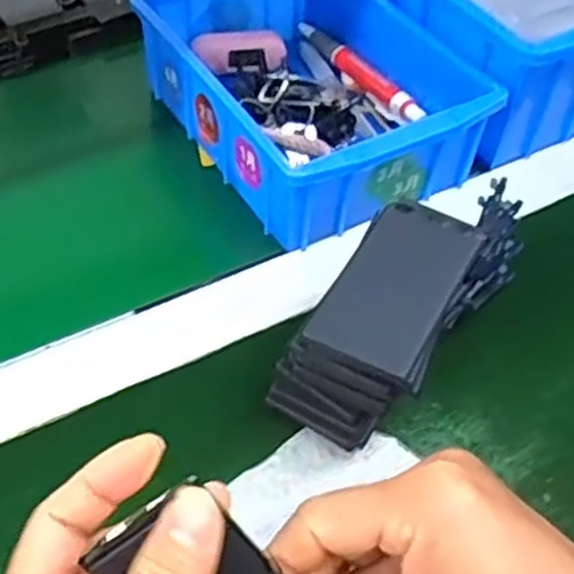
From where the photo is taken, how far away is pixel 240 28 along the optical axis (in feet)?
1.77

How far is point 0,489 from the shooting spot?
1.101ft

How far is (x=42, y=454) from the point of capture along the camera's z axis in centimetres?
34.9

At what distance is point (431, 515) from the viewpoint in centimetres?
23.5

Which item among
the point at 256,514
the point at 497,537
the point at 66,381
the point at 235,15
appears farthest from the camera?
the point at 235,15

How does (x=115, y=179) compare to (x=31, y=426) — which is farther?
(x=115, y=179)

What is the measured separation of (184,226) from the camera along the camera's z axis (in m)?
0.60

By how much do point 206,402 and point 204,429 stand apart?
13 millimetres

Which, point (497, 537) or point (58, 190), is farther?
point (58, 190)

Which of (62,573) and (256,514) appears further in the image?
(256,514)

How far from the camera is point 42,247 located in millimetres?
591

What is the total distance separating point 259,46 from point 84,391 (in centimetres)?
26.4

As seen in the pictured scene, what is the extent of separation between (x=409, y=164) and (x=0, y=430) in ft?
0.81

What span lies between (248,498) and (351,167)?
0.17 metres

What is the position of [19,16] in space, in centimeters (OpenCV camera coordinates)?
(-18.9, -19.1, 56.1)

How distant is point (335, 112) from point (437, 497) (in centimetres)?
27.2

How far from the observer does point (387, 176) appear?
1.424 ft

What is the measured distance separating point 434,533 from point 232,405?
15.9 cm

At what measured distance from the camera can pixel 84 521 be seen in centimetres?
24.5

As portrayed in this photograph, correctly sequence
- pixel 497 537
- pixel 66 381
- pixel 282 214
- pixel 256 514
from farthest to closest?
1. pixel 282 214
2. pixel 66 381
3. pixel 256 514
4. pixel 497 537

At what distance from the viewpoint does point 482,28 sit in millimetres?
443

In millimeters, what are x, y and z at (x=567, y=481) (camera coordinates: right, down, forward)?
(118, 83, 351)

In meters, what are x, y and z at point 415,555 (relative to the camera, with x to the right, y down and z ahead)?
(0.037, 0.079, 0.235)
